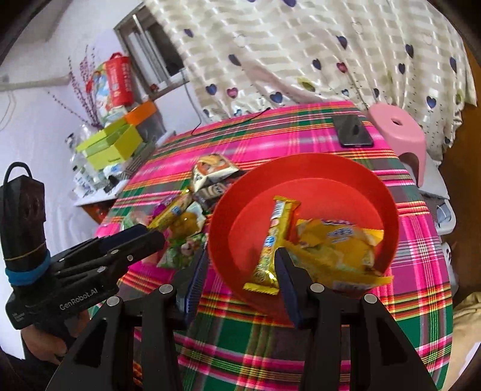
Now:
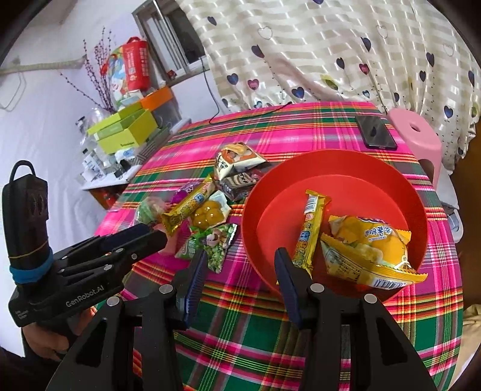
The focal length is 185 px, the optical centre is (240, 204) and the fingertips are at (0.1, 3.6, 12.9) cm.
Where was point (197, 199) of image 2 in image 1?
[174, 211]
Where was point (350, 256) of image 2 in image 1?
[309, 260]
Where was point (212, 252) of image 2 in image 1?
[188, 260]
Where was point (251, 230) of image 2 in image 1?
[221, 239]
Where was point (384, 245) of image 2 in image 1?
[346, 247]
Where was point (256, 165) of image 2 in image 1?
[230, 174]
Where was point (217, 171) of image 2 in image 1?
[193, 183]
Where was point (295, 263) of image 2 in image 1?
[261, 268]
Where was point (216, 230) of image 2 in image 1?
[190, 240]
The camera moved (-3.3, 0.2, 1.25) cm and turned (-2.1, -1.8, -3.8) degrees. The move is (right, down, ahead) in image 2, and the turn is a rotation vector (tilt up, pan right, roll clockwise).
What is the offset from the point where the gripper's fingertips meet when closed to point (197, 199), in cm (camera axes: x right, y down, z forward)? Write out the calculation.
Match in image 1: (174, 211)
Lens distortion: too large to triangulate
Estimated depth ~ 28.7 cm
Right of the camera = (x - centre x) * depth / focal length = (197 - 240) * 28.7 / 185 = -6.7 cm
Down from the camera = (y - centre y) * depth / focal length = (199 - 204) * 28.7 / 185 = -0.8 cm
From the fingertips = (right, down, depth) - fingertips = (-6.7, -0.8, 28.7) - (0.1, 3.6, 12.9) = (-6.8, -4.4, 15.8) cm
Would the fingertips close on that exact spot? no
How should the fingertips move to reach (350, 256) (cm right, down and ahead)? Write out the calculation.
Match in image 1: (309, 260)
Lens distortion: too large to triangulate
Estimated depth ~ 12.8 cm
Right of the camera ~ 9.1 cm
Down from the camera ~ 4.2 cm
From the fingertips = (right, down, depth) - fingertips = (9.1, 4.2, 12.8) - (0.1, 3.6, 12.9) = (9.0, 0.6, -0.1) cm
Would the fingertips close on that exact spot? no
